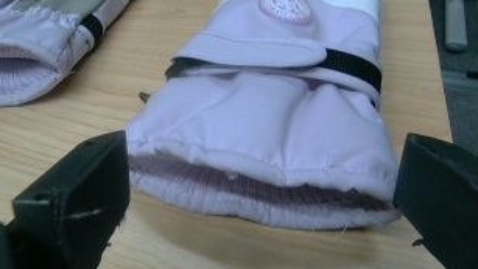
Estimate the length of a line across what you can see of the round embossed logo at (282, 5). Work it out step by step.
Physical size ~ 2.6 cm
Edge pixels: (260, 2), (309, 9)
Apparent size = sqrt((309 - 260)**2 + (9 - 2)**2) = 49 px
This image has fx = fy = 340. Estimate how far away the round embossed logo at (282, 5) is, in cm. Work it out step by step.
Depth = focal length * physical size / apparent size = 340 * 2.6 / 49 = 18.0 cm
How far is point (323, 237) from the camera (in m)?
0.130
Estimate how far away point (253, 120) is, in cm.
11.6
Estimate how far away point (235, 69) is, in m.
0.145
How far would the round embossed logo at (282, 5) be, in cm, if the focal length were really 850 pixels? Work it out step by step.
Depth = focal length * physical size / apparent size = 850 * 2.6 / 49 = 45.1 cm
